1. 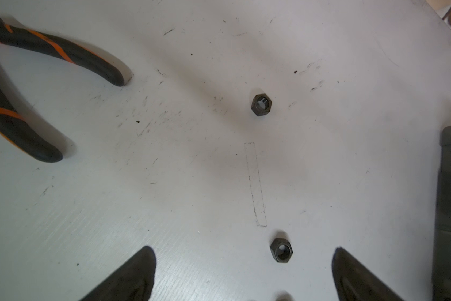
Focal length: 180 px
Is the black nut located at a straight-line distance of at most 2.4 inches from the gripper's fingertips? No.
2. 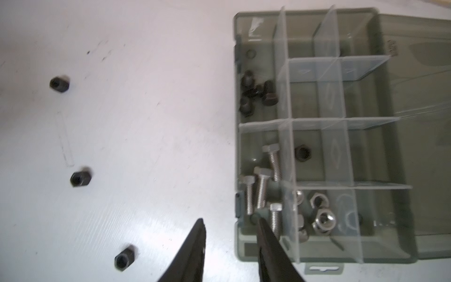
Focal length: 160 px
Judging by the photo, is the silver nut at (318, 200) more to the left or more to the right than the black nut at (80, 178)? Right.
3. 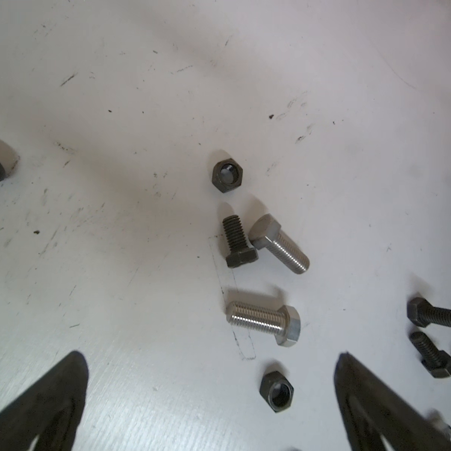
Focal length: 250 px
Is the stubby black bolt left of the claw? No.
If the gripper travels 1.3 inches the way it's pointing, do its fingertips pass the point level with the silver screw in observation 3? No.
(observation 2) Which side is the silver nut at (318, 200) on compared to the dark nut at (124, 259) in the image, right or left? Right.
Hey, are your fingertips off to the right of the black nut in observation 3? No.
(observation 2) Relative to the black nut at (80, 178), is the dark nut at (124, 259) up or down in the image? Down.
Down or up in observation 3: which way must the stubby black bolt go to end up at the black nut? Down.
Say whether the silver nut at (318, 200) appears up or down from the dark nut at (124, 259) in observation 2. Up.
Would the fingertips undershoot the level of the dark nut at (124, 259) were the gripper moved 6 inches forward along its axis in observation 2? No.
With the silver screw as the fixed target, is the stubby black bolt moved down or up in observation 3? Down.
